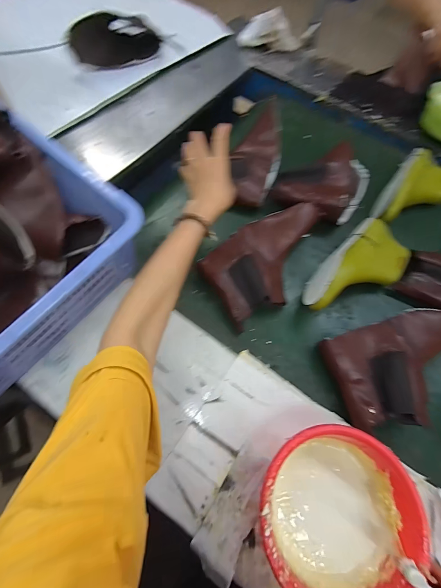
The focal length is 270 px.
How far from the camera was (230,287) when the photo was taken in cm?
51.2

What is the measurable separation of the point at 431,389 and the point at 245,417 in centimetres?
34.9

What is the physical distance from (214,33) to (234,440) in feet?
3.659

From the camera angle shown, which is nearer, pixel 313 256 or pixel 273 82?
pixel 313 256

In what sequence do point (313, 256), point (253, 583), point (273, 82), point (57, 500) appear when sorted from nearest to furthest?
point (57, 500) < point (253, 583) < point (313, 256) < point (273, 82)

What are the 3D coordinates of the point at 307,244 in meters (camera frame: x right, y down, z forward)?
(0.198, -0.113, 0.617)

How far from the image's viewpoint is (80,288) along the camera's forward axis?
14.71 inches

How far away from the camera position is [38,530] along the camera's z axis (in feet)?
0.434

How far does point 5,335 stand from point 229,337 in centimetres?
32.5

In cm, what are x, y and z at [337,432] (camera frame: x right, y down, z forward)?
(14.9, 17.6, 34.3)

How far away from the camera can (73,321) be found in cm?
42.9

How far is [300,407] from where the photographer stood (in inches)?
16.58

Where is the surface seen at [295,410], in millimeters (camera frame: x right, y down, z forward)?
(116, 181, 418)

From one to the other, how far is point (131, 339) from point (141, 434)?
0.344 ft

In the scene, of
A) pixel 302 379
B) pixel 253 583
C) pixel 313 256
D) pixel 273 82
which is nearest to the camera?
pixel 253 583

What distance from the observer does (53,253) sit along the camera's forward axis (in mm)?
415

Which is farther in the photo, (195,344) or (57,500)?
(195,344)

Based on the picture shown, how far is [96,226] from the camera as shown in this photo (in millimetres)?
437

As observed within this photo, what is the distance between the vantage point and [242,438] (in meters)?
0.402

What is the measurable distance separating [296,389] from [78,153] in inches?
24.95

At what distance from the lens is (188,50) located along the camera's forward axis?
0.780m

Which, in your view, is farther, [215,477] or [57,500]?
[215,477]

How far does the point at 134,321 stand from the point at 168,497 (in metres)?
0.257
